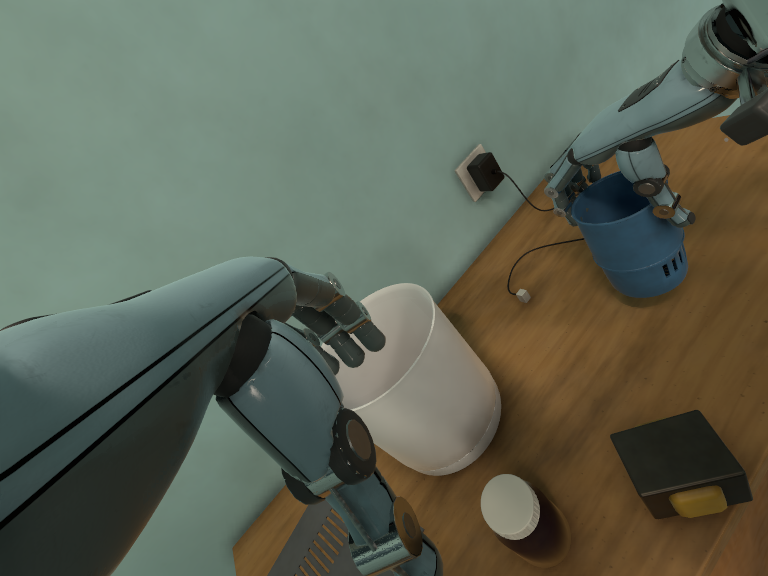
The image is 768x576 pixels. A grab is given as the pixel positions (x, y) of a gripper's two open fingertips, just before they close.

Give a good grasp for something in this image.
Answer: [[497, 554], [544, 479]]

